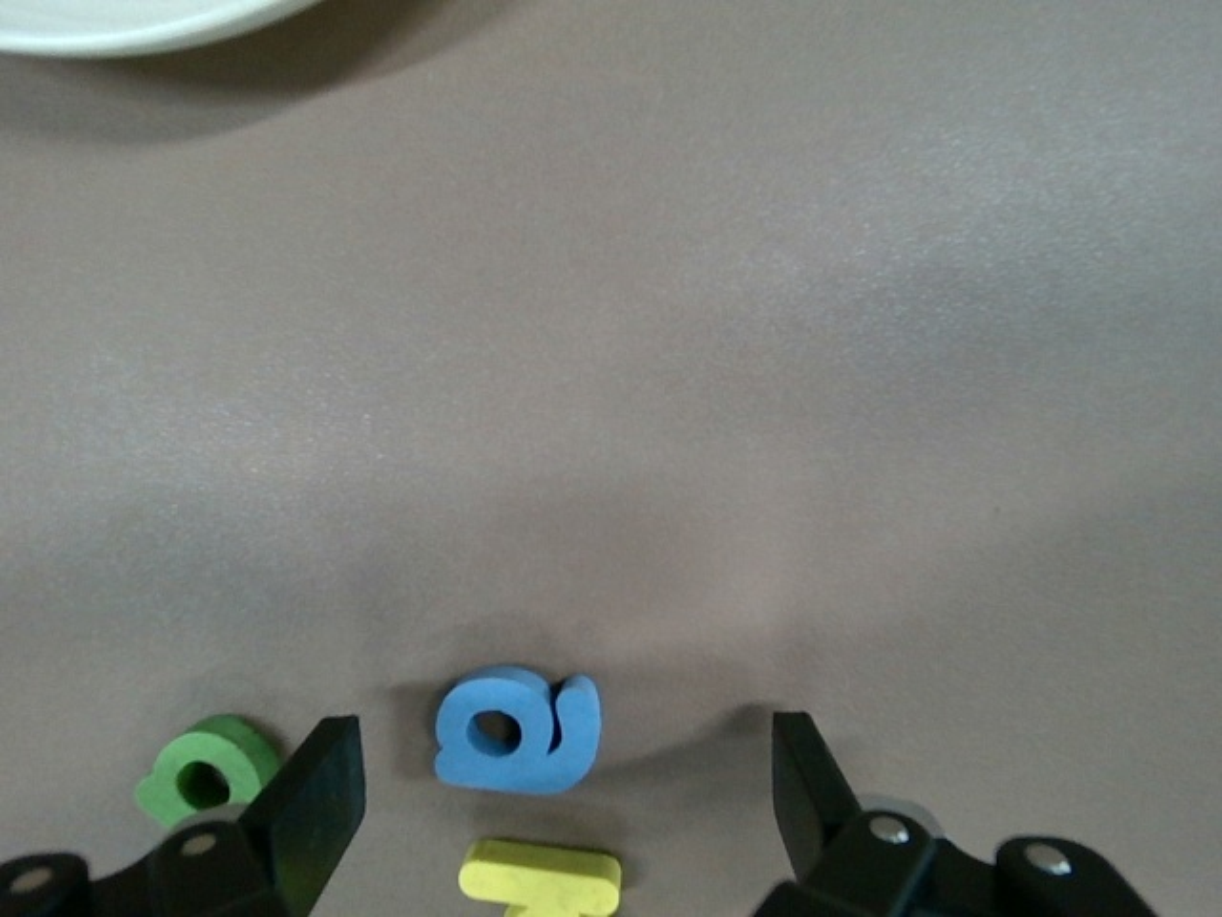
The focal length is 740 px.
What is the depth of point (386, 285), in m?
0.15
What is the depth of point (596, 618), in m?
0.15
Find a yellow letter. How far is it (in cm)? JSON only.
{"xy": [541, 875], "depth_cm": 15.0}
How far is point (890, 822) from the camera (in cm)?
10.5
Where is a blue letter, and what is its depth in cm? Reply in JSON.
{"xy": [516, 728], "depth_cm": 15.6}
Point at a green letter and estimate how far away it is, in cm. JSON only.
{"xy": [207, 768], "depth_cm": 16.1}
